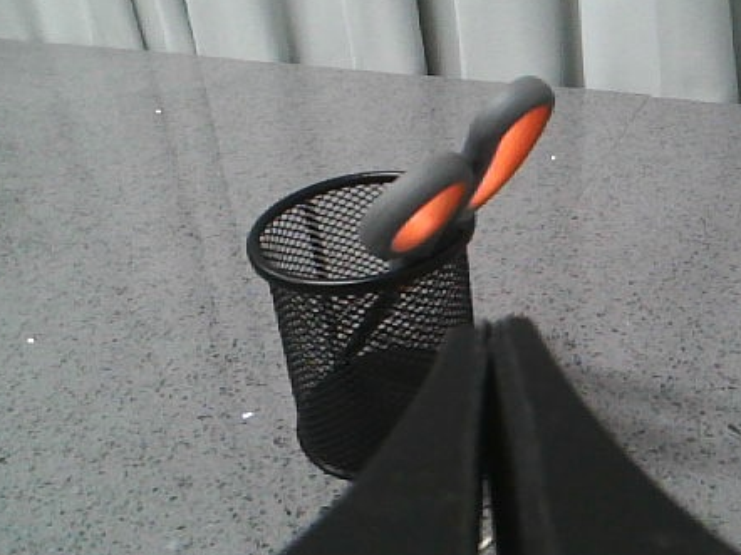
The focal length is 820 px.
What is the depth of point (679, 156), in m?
0.569
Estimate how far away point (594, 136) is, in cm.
60.9
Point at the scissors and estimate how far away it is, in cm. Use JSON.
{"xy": [441, 193], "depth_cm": 24.0}
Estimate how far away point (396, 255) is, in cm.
25.4
